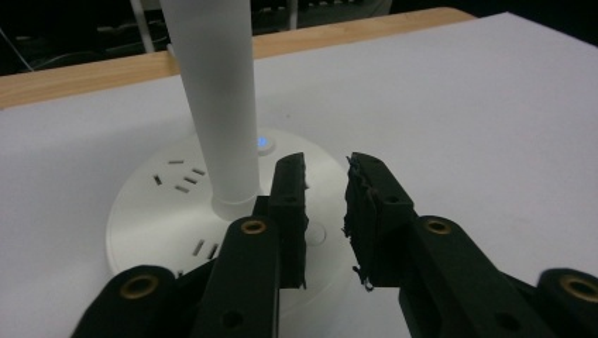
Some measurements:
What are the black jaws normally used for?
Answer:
gripping objects
Which one is deeper in the image, the white stem at (x=215, y=106) or the worktop at (x=457, y=120)?
Answer:
The worktop
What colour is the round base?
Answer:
white
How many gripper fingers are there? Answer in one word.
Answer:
two
